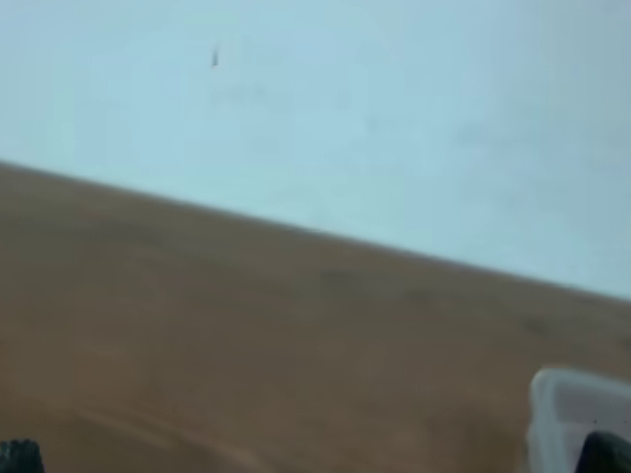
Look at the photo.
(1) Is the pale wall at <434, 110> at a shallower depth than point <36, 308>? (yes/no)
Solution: no
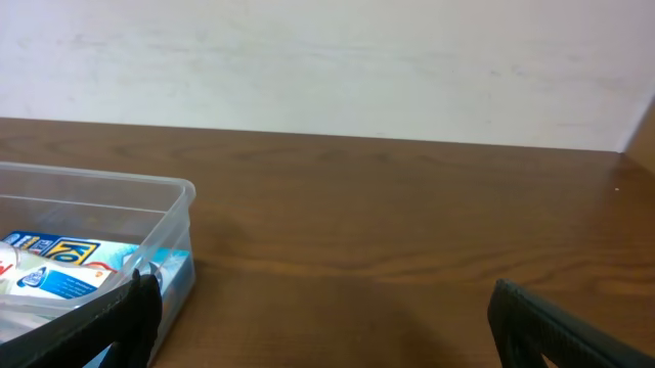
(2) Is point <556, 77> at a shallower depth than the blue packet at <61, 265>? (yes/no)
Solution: no
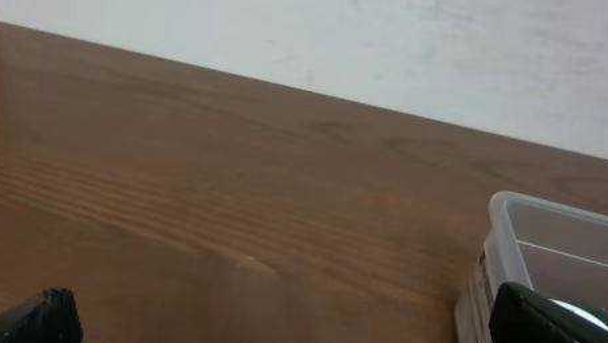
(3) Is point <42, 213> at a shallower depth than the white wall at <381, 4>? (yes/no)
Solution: yes
